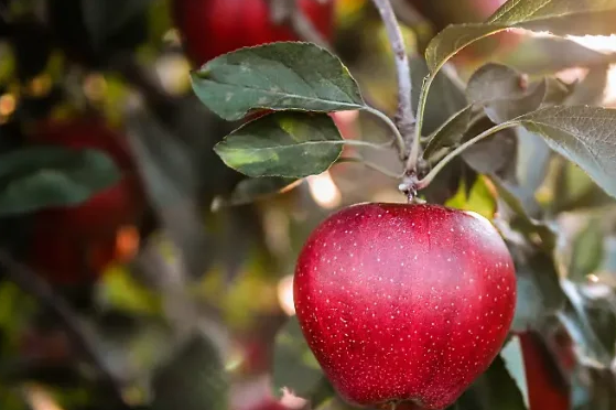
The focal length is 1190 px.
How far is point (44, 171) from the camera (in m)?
0.567
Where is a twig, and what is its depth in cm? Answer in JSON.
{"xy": [384, 12], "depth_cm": 43.5}
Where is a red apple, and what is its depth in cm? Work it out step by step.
Position in the image: (404, 303)
Edges: (296, 308), (515, 295)
Span in pixels = √((515 − 296)² + (308 − 295)²) = 219 px
True span ≈ 7.5 cm
Depth = focal length × true span / span in pixels = 1190 × 7.5 / 219 = 40.8 cm
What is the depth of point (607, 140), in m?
0.388
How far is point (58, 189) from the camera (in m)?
0.558
